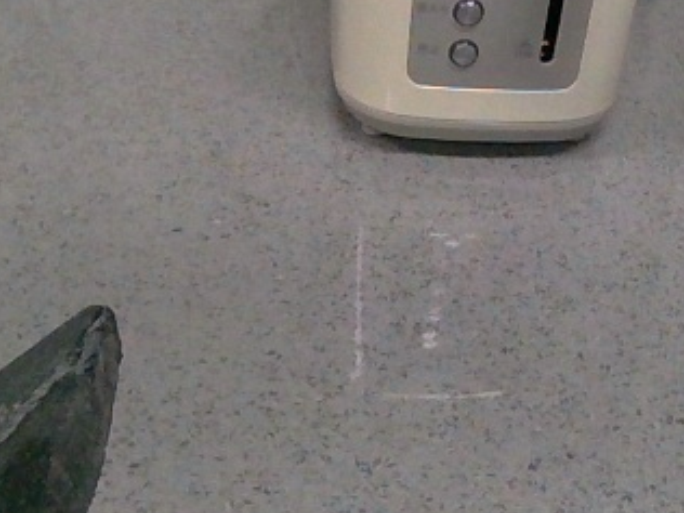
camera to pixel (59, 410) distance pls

86 millimetres

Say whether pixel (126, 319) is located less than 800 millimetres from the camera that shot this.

yep

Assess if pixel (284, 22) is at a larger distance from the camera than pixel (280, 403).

yep

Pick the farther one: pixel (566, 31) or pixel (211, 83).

pixel (211, 83)

